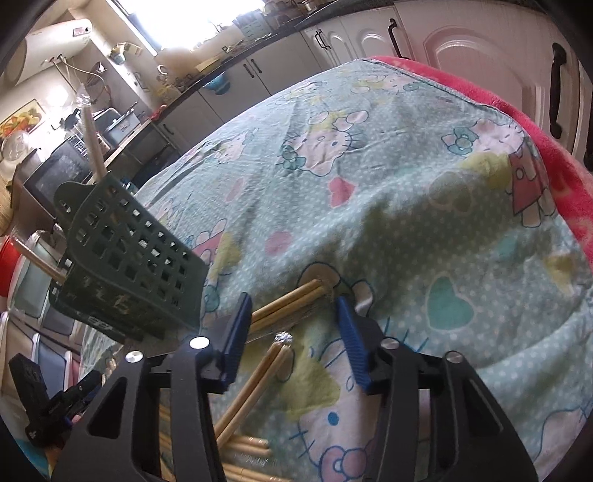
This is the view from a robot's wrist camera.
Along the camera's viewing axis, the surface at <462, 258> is 3.8 inches out.
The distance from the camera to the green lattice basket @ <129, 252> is 4.9 inches.
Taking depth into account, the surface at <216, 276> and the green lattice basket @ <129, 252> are 2.8 inches apart.
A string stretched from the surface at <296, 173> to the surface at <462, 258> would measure 6.1 inches.
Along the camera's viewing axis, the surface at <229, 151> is 13.0 inches out.
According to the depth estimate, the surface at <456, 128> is 5.5 inches from the camera.
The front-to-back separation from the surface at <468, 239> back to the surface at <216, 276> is 2.9 inches.
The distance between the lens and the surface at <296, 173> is 8.0 inches.
